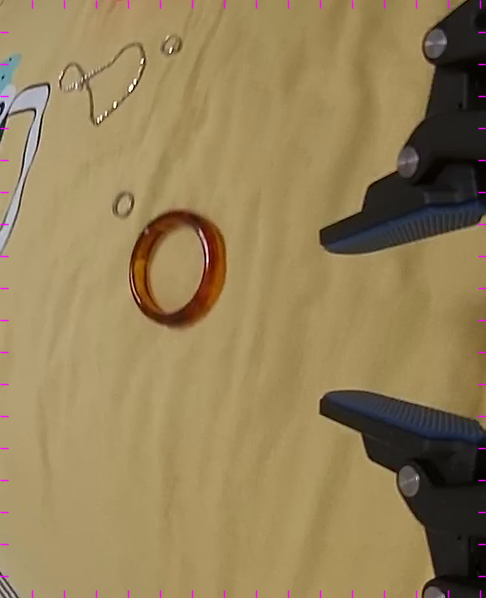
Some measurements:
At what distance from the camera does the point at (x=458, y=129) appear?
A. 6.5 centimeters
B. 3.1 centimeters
A.
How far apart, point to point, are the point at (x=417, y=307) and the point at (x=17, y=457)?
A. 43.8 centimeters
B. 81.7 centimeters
A.
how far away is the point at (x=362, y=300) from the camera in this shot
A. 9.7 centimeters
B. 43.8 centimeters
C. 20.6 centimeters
C.
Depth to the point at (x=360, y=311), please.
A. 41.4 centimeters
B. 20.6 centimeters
B.
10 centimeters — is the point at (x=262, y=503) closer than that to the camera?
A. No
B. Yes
A.
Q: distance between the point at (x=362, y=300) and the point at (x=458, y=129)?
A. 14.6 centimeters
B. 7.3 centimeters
A.
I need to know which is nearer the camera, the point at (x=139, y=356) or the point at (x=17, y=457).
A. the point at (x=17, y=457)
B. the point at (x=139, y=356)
B.
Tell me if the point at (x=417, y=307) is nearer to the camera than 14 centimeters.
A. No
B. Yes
A.
